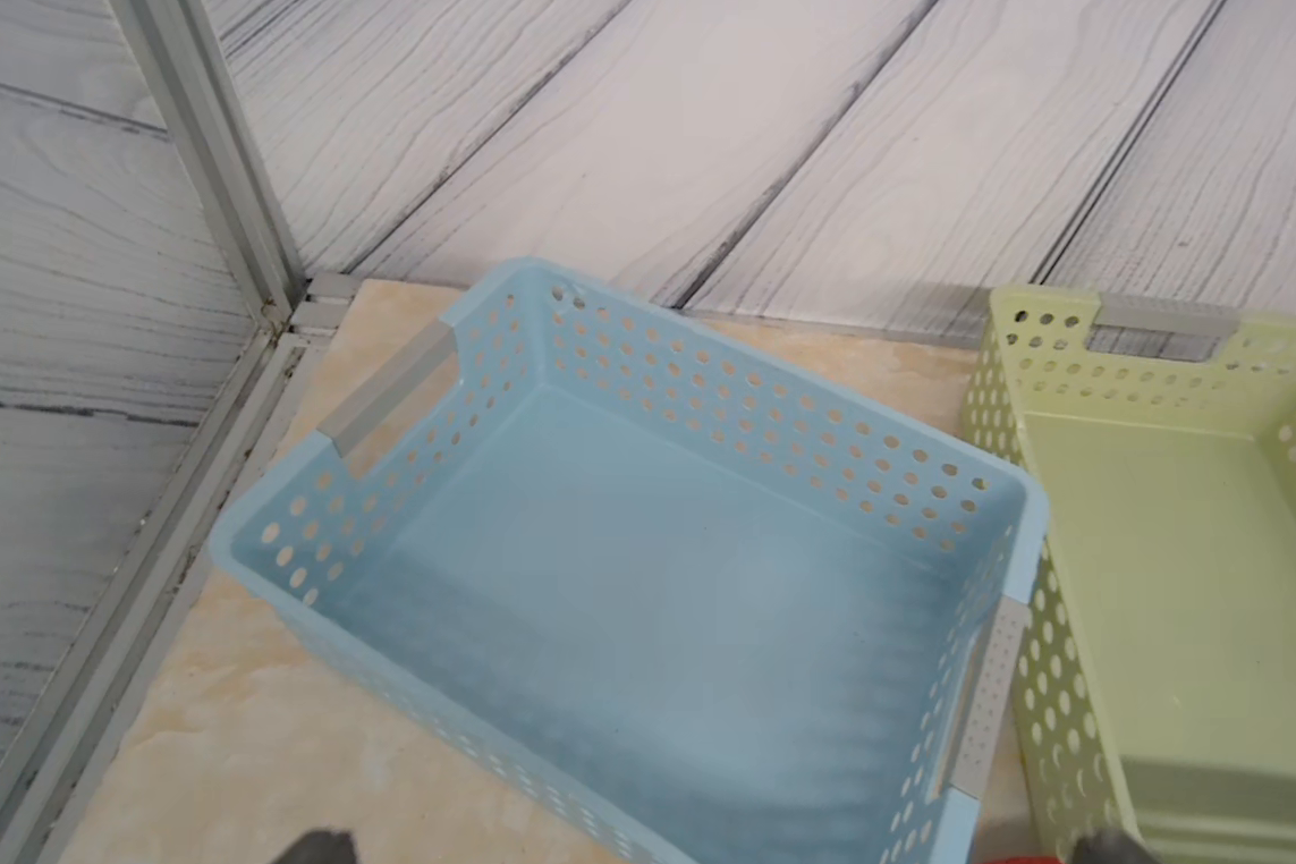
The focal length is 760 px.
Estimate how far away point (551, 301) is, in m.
0.417
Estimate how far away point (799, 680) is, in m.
0.359
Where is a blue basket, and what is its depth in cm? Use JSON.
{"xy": [669, 573], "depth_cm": 38.9}
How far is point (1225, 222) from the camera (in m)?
0.473
